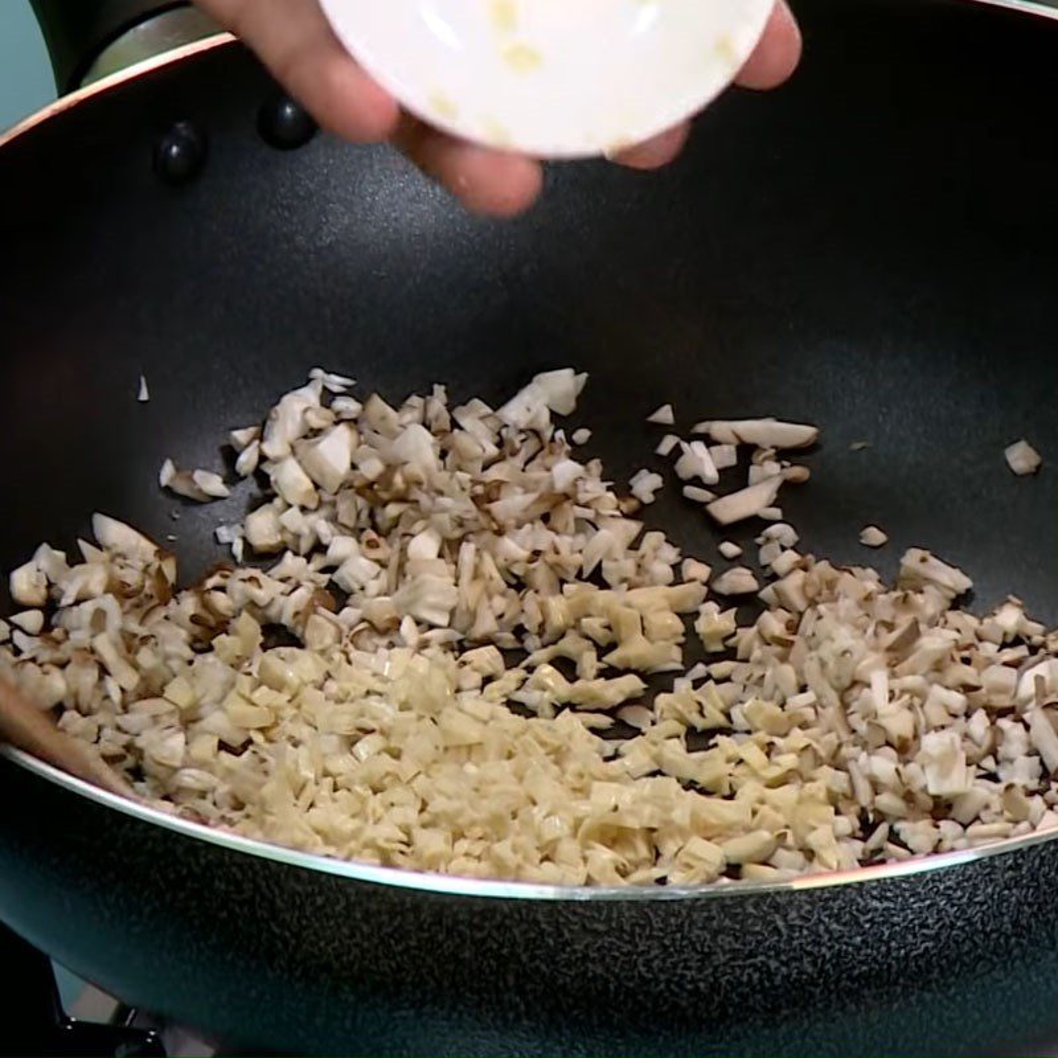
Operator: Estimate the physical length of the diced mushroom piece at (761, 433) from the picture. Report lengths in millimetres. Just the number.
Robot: 27
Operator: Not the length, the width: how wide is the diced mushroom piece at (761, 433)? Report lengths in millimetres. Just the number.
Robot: 6
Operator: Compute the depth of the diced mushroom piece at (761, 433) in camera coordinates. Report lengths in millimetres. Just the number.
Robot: 539
